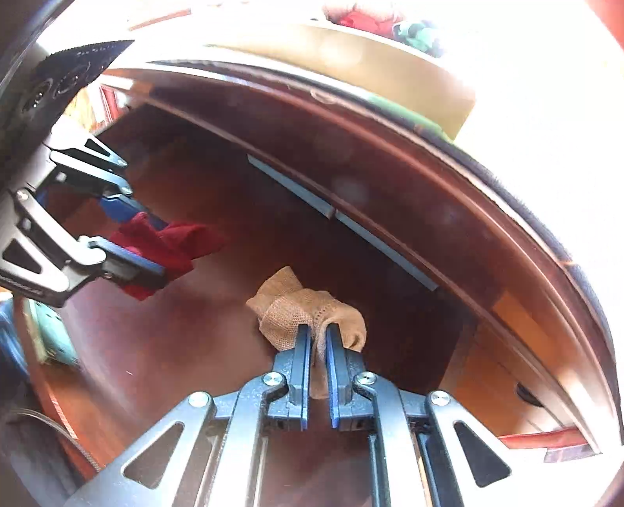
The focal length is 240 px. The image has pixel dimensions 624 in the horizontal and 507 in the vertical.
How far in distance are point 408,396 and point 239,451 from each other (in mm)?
58

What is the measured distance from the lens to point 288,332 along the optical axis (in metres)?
0.128

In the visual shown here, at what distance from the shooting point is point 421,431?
0.188ft

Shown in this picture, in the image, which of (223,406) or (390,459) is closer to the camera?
(390,459)

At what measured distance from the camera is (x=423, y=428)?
0.057m

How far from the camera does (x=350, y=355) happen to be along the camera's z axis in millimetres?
93

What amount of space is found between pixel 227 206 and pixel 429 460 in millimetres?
242

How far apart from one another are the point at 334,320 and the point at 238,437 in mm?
81

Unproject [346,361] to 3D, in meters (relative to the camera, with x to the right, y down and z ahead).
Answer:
(0.013, 0.042, 0.087)

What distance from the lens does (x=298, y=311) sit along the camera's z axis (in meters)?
0.128

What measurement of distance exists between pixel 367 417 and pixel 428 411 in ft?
0.066

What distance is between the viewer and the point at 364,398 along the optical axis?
6.9 cm

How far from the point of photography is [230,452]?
0.042 metres

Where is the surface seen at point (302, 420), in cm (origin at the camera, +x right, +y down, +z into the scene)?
(-0.3, 5.2, 6.2)

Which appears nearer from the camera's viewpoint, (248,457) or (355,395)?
(248,457)

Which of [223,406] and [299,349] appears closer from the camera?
[223,406]

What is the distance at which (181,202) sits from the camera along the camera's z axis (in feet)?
0.719
